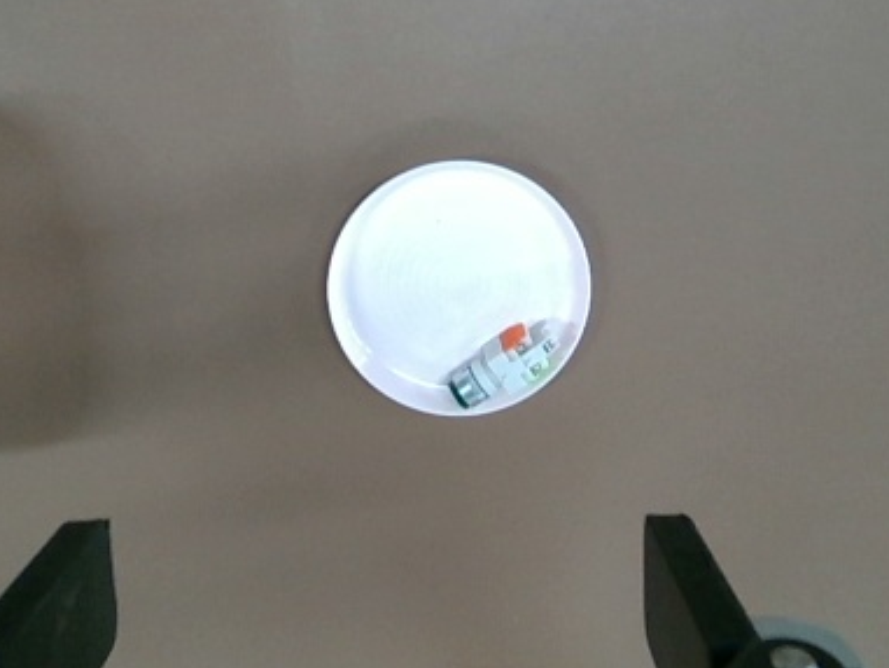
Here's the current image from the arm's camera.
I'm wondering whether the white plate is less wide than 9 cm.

no

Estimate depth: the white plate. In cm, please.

Depth: 64.5 cm.

